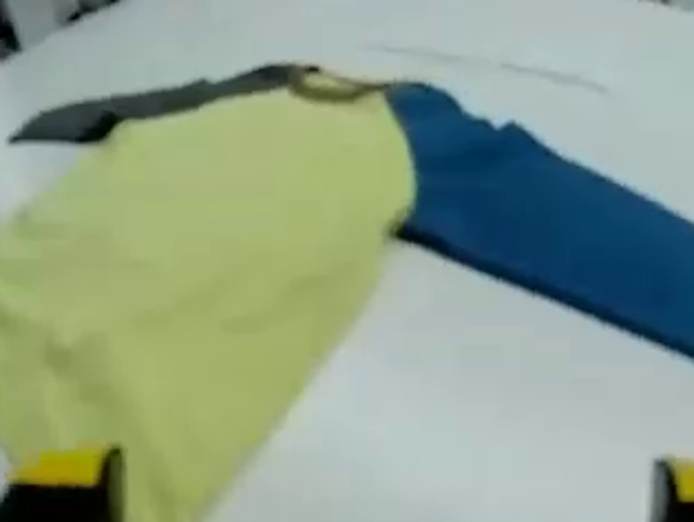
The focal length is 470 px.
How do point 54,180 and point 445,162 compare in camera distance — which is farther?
point 54,180

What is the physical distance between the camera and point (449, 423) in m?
0.187

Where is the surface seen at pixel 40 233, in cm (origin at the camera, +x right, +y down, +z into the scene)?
(-26.5, -2.1, 33.8)

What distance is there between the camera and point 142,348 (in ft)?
0.780

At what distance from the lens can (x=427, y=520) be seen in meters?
0.158

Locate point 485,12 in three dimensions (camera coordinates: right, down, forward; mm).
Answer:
(216, -398, 643)

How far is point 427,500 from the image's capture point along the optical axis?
164mm

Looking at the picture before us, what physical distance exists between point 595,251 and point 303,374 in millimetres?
178

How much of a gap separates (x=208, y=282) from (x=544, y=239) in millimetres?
201

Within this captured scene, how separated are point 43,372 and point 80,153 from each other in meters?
0.306

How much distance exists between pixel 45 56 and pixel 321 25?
0.918 metres

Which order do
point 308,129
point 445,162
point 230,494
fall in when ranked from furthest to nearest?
point 308,129 → point 445,162 → point 230,494

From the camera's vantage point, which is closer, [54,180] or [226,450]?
[226,450]

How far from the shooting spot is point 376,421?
19.3 centimetres

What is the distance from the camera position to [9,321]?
10.43 inches

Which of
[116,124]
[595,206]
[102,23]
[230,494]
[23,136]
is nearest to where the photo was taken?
[230,494]

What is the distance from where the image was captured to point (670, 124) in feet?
1.128

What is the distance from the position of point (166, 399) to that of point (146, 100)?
1.411 ft

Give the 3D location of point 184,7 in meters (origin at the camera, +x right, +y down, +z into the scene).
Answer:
(-0.434, -0.650, 1.028)

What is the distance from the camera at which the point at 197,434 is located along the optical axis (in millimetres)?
196

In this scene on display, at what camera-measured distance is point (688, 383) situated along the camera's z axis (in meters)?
0.174

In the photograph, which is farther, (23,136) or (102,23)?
(102,23)

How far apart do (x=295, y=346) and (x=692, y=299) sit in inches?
8.61
